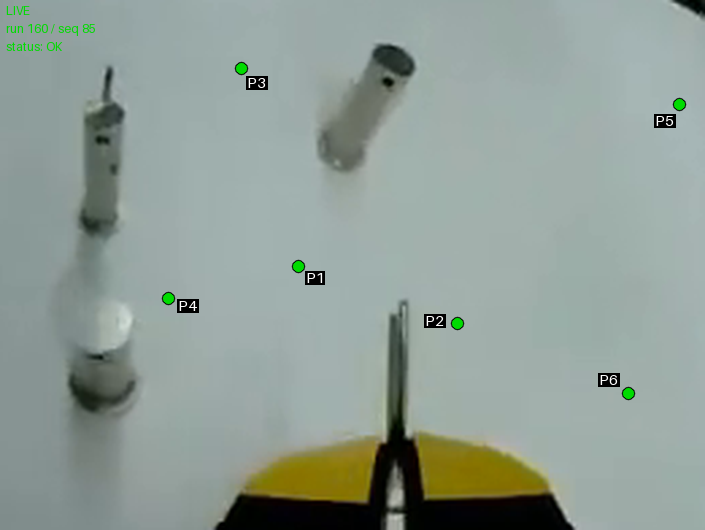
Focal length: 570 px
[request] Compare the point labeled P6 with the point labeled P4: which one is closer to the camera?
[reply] The point labeled P4
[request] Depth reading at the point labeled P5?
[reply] 481 millimeters
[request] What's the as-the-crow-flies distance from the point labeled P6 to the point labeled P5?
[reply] 346 millimeters
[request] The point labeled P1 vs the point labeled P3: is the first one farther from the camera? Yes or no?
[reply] No
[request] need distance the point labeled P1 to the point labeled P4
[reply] 58 millimeters
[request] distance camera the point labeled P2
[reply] 262 millimeters
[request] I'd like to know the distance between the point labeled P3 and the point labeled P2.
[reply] 168 millimeters
